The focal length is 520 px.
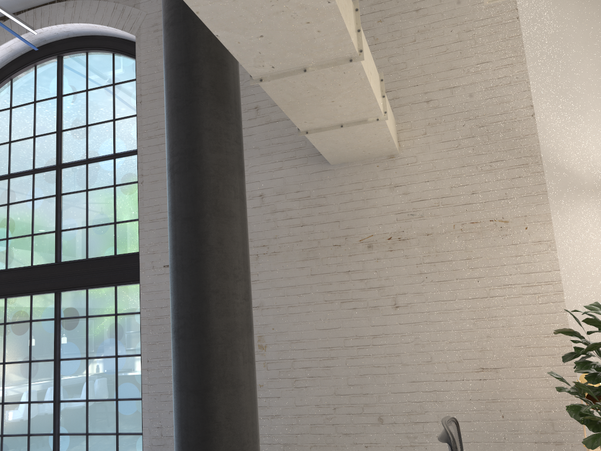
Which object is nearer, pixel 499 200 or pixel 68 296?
pixel 499 200

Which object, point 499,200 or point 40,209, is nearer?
point 499,200

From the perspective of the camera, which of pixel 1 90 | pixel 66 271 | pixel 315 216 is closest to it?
pixel 315 216

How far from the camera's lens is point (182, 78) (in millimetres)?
3434

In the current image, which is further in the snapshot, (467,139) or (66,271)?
(66,271)

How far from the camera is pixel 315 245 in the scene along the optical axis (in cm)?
448

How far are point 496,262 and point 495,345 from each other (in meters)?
0.62

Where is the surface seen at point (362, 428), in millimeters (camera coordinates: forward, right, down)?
(4140, 493, 1554)

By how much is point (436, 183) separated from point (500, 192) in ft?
1.61

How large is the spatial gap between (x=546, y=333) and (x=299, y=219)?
214 centimetres

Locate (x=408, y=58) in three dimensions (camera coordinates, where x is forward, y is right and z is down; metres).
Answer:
(4.48, 0.93, -1.51)

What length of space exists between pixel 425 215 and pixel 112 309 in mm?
3304

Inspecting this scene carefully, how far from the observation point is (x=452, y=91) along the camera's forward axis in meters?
4.32

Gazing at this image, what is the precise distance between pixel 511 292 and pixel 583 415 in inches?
91.1

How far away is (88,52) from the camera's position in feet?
19.6

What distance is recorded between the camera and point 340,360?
4.27 m

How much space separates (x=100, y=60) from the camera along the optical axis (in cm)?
591

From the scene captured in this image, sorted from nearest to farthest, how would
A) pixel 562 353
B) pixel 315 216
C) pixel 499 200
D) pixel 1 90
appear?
pixel 562 353, pixel 499 200, pixel 315 216, pixel 1 90

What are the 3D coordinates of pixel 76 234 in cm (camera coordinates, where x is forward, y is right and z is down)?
(565, -244, 1)

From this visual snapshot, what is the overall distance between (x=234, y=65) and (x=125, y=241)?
2.62 metres

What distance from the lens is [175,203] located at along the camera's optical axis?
131 inches

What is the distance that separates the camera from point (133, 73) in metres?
5.74

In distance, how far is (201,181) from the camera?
3.29 metres
